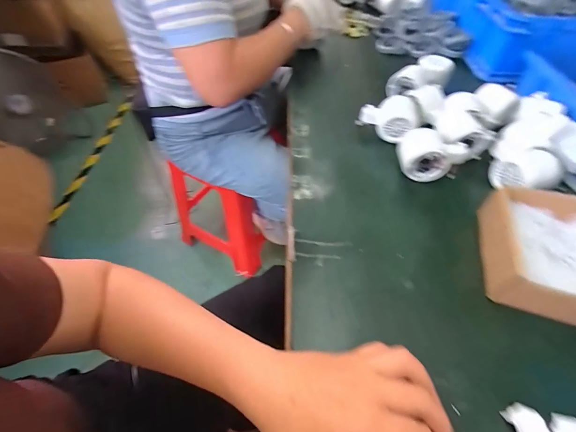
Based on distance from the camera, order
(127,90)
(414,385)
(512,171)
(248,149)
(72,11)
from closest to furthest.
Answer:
1. (414,385)
2. (512,171)
3. (248,149)
4. (72,11)
5. (127,90)

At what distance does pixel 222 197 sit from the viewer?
0.938 metres

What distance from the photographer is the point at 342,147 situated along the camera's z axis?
45.2 cm

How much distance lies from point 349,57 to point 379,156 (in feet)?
1.175

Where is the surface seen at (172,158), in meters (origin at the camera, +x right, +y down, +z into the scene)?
(-0.298, -0.149, 0.756)

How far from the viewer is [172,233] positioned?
48.80 inches

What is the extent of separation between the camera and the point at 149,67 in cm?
61.1

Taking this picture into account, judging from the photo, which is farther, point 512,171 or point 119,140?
point 119,140

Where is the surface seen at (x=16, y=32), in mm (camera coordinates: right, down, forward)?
(-1302, -879, 1408)

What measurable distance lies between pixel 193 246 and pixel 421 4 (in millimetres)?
1115

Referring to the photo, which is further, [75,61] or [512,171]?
[75,61]

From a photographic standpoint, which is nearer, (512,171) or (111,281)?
(111,281)

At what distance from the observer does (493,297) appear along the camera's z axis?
1.018ft

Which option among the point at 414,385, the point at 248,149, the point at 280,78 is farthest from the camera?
the point at 280,78

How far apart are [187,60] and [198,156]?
25.4cm

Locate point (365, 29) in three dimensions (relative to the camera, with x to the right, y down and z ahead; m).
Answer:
(0.199, -0.478, 0.755)

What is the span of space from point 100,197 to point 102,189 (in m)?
0.045

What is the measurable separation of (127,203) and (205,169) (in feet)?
3.128

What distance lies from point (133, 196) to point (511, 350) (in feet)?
5.153

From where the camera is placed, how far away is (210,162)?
701mm

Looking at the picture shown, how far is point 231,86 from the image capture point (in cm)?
52.8

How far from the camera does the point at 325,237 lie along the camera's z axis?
1.166 ft

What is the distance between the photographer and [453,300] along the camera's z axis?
0.328 meters
